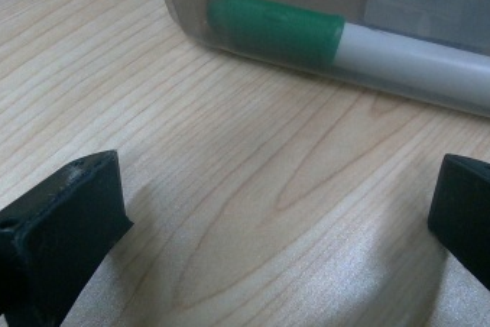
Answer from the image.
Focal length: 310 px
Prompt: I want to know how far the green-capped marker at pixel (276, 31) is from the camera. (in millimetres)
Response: 106 mm

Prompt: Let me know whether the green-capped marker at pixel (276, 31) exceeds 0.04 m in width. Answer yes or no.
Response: no

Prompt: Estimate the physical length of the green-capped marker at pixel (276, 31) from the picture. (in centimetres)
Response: 4.7 cm

